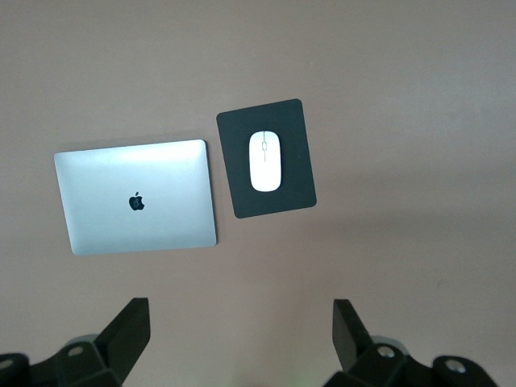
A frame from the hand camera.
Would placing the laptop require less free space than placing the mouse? No.
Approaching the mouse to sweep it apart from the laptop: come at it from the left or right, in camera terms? Left.
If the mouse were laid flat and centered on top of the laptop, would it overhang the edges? No.
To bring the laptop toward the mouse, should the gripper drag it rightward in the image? Yes.
